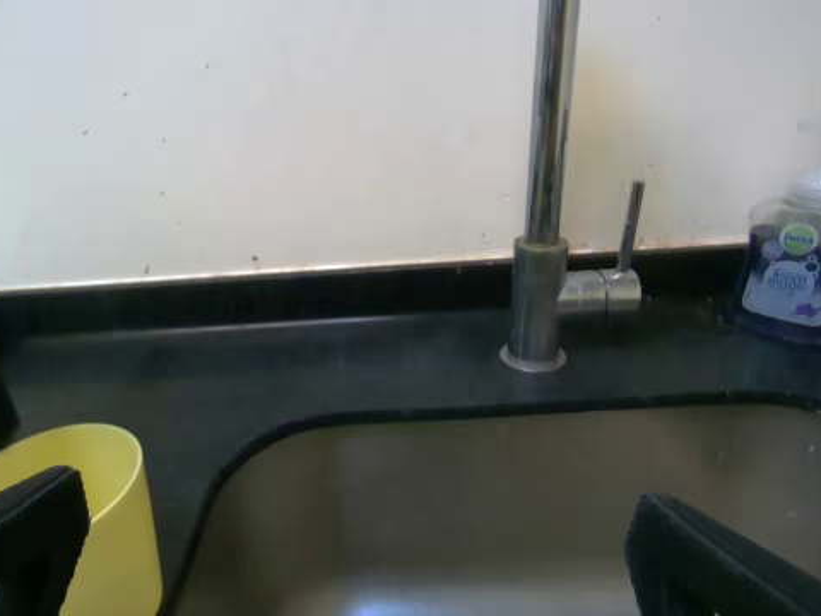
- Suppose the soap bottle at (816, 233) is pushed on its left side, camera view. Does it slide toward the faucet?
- no
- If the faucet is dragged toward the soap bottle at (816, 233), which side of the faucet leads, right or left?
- right
